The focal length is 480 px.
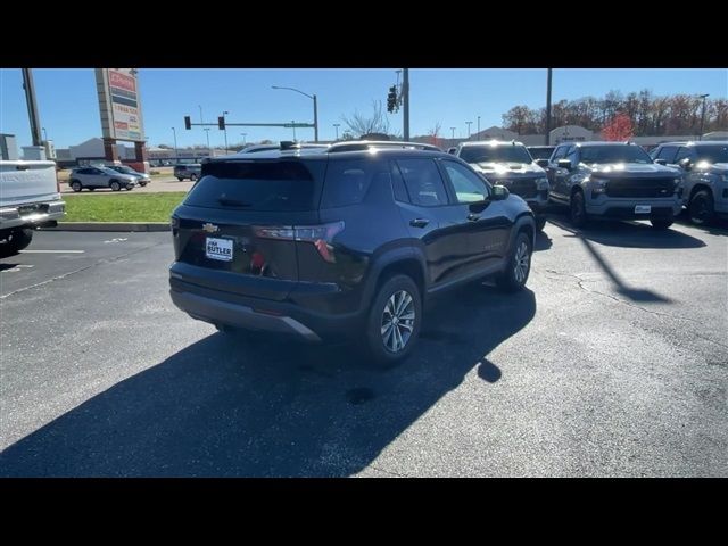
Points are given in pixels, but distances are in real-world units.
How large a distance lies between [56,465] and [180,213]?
2001 mm

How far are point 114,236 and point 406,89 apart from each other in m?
10.1

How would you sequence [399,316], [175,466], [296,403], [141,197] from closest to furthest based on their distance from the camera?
[175,466] < [296,403] < [399,316] < [141,197]

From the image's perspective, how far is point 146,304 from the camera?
5.94m

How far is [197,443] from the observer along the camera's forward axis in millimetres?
3004

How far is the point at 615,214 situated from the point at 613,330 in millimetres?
6335

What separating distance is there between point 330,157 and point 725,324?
442 centimetres

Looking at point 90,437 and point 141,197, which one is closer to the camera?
point 90,437

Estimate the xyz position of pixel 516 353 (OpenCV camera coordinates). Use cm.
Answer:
(139, 73, 434)

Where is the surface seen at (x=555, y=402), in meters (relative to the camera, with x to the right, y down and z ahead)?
(1.39, 0.94, 3.47)

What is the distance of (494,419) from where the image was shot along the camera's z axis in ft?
10.7

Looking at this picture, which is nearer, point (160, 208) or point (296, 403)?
point (296, 403)

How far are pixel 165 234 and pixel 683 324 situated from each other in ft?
34.4

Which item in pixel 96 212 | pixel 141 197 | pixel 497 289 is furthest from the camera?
pixel 141 197

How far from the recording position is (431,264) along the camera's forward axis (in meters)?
4.39

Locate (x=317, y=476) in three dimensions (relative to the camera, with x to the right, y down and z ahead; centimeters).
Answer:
(-26, 114, 270)

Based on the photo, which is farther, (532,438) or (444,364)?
(444,364)

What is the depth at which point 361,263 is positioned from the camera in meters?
3.60

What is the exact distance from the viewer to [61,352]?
451 centimetres

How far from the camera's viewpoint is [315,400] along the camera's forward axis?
3.53 metres

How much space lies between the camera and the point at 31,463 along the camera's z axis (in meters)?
2.83

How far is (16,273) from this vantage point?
7.68m

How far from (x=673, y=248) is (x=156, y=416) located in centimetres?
916
